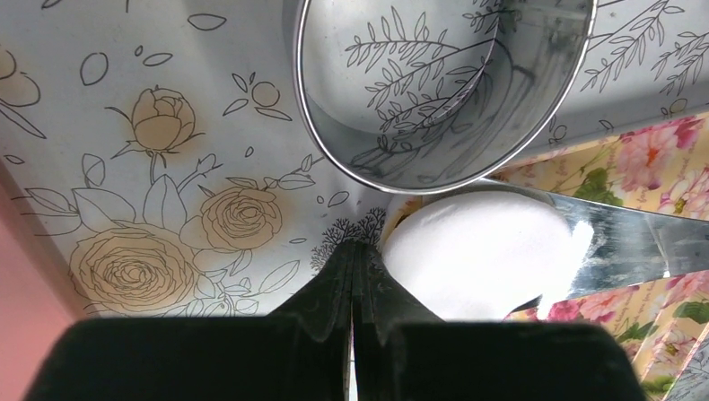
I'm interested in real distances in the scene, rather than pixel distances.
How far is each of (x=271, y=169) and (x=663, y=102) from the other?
0.156 m

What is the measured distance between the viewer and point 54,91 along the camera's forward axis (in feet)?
0.324

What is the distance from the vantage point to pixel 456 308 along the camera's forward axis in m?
0.134

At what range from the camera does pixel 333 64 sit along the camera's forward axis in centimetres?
11.2

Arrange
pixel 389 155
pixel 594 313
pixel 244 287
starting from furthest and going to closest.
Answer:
pixel 594 313 → pixel 244 287 → pixel 389 155

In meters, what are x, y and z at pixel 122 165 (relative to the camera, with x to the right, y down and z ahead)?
(-0.067, -0.010, 0.113)

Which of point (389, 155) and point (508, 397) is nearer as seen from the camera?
point (508, 397)

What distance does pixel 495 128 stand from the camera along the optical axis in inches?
4.11

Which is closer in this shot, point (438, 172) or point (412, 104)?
point (438, 172)

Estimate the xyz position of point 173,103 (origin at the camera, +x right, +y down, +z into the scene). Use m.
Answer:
(-0.050, -0.027, 0.107)

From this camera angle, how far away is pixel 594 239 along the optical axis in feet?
0.400

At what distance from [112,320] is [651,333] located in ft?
1.059

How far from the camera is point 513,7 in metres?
0.112

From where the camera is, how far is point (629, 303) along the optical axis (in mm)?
221

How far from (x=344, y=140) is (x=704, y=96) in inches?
6.06

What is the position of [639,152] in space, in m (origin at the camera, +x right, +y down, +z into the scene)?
(0.120, -0.020, 0.158)

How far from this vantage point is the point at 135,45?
0.321 ft

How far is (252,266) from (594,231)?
118mm

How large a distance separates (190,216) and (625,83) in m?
0.163

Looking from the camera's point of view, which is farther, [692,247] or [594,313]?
[594,313]

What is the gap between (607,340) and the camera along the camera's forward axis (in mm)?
32

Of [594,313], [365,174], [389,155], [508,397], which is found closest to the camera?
[508,397]
